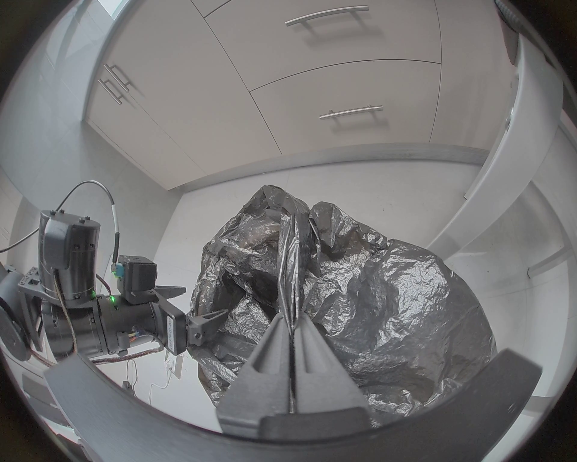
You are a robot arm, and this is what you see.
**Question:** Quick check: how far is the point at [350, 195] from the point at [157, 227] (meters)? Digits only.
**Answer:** 1.011

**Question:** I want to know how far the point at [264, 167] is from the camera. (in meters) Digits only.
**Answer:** 0.630

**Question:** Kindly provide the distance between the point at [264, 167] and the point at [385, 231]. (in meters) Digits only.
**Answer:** 0.515

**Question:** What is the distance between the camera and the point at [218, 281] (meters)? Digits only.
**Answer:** 0.189

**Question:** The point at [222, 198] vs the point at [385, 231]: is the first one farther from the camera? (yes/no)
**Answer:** yes

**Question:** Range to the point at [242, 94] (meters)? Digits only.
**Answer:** 0.311

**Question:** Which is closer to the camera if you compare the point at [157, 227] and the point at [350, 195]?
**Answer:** point at [350, 195]

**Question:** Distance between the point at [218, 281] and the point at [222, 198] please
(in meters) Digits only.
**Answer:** 0.595

